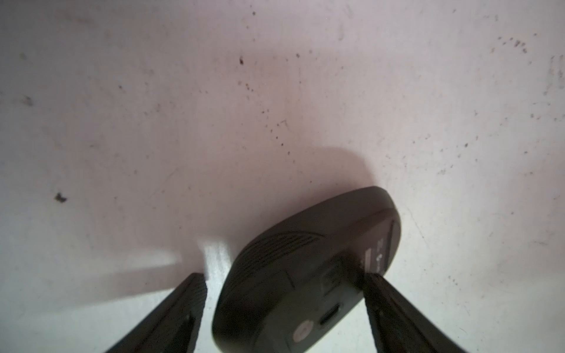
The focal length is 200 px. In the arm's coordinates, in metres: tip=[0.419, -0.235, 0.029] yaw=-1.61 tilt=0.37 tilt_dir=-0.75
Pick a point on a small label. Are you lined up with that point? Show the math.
Small label: pixel (377, 253)
Going straight down, the gripper lands at: (283, 285)
Offset right in the image: about 0.041 m
Offset up in the image: about 0.016 m
Image right, in the arm's axes = (cos(yaw), sin(yaw)) = (cos(-1.61), sin(-1.61)) = (-0.039, -0.999)
Image up, in the arm's axes = (-sin(yaw), cos(yaw)) = (0.999, -0.039)
Move = offset right * image right + offset up * image up = 0.041 * (-0.039, -0.999) + 0.016 * (0.999, -0.039) = (0.014, -0.042) m
New position = tip + move = (0.419, -0.235) + (0.014, -0.042) = (0.433, -0.277) m
Length of the move = sqrt(0.014^2 + (-0.042)^2) = 0.044 m
Lined up (within 0.02 m)? 0.044 >= 0.02, so no
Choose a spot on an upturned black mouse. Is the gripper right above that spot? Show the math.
Upturned black mouse: pixel (306, 269)
Going straight down, the gripper lands at: (283, 285)
Offset right in the image: about 0.004 m
Offset up in the image: about 0.020 m
Image right, in the arm's axes = (cos(yaw), sin(yaw)) = (cos(-1.61), sin(-1.61)) = (-0.039, -0.999)
Image up, in the arm's axes = (-sin(yaw), cos(yaw)) = (0.999, -0.039)
Move = offset right * image right + offset up * image up = 0.004 * (-0.039, -0.999) + 0.020 * (0.999, -0.039) = (0.020, -0.005) m
New position = tip + move = (0.419, -0.235) + (0.020, -0.005) = (0.439, -0.240) m
Length of the move = sqrt(0.020^2 + (-0.005)^2) = 0.021 m
Lined up (within 0.02 m)? 0.021 >= 0.02, so no
